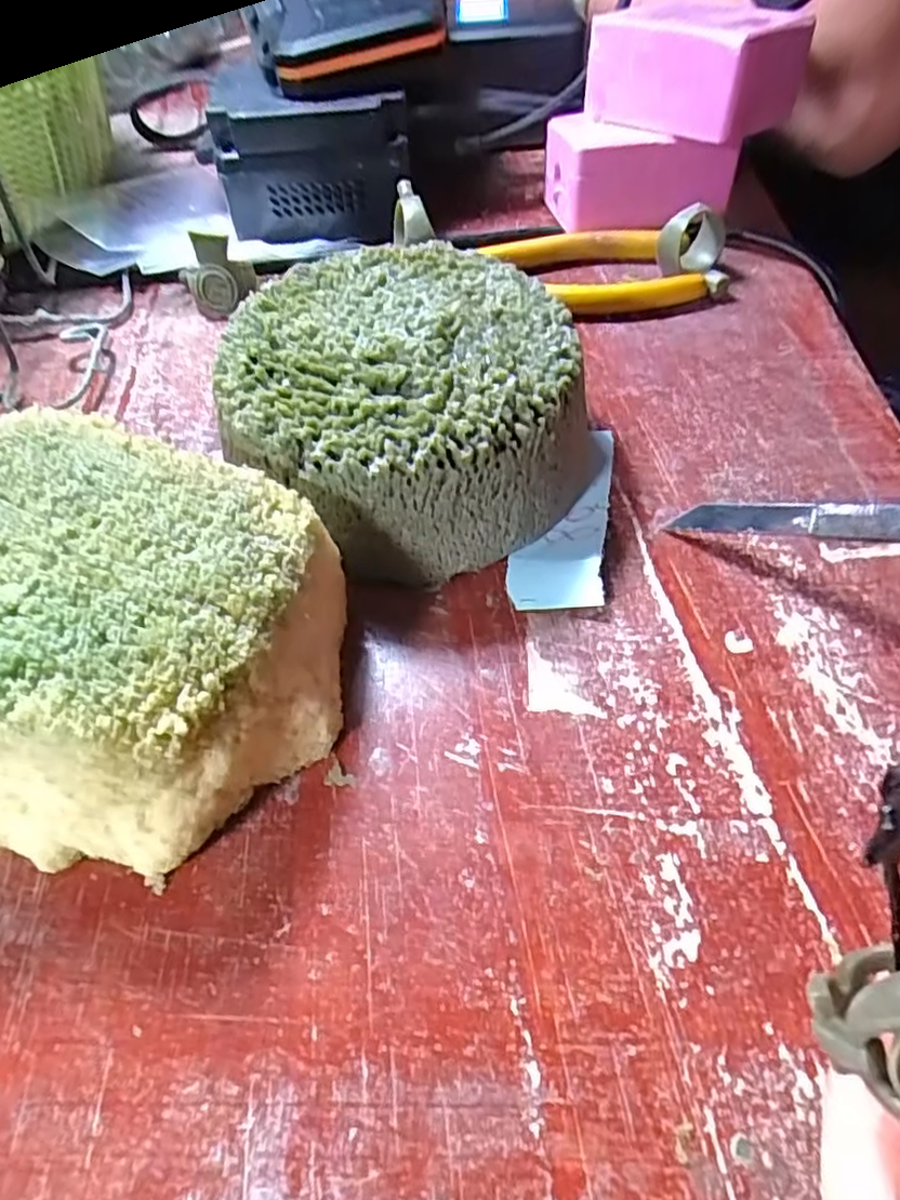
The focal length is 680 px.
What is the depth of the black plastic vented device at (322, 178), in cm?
27.8
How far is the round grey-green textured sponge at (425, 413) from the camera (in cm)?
19.9
